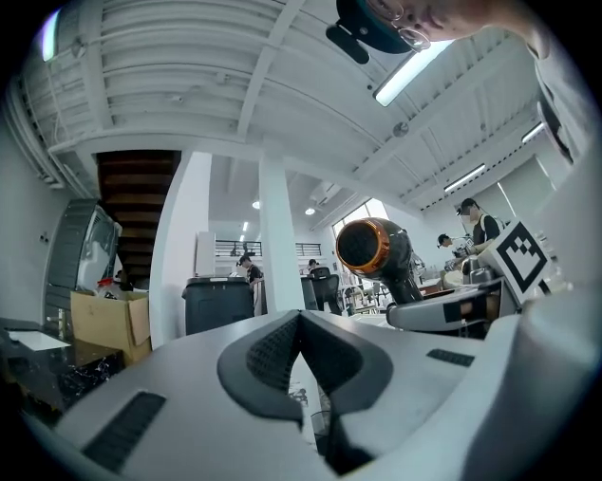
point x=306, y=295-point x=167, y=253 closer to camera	Point x=167, y=253
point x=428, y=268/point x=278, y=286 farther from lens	Point x=428, y=268
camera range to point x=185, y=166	1.096 metres
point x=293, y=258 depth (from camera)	1.058 metres
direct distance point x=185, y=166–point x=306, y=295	1.854 metres
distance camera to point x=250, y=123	1.311 metres
